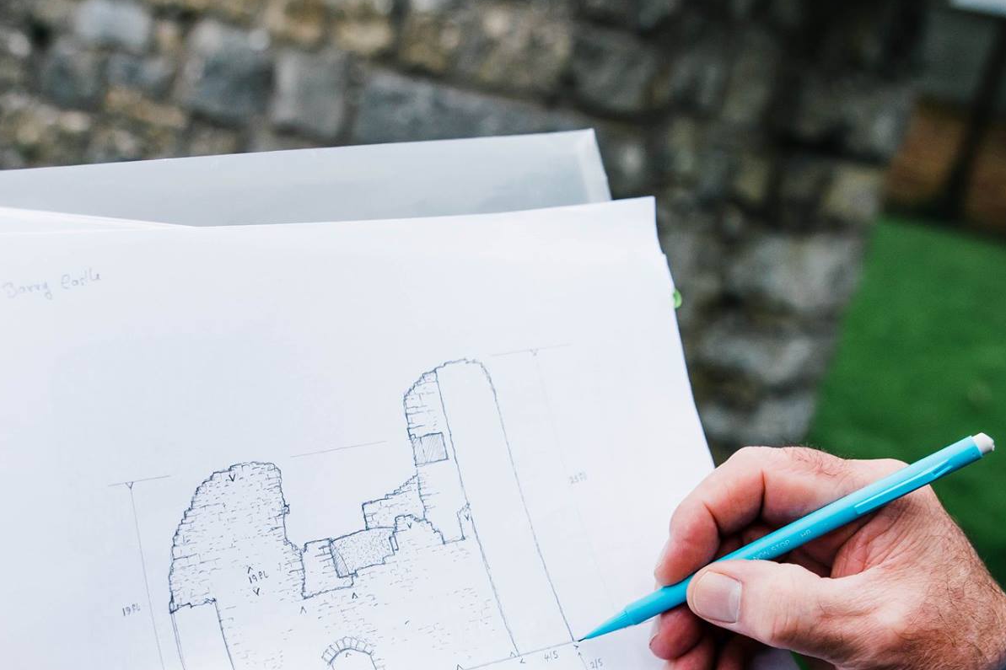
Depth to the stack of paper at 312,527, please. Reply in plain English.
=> 48.1 cm.
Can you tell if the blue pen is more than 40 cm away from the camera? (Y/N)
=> Y
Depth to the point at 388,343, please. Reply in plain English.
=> The depth is 49.9 cm.
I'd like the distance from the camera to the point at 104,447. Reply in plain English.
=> Roughly 45.9 cm from the viewpoint.
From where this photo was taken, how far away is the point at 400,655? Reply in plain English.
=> 47.8 cm, roughly.
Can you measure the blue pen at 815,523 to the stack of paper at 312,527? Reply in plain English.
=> About 15.6 cm apart.
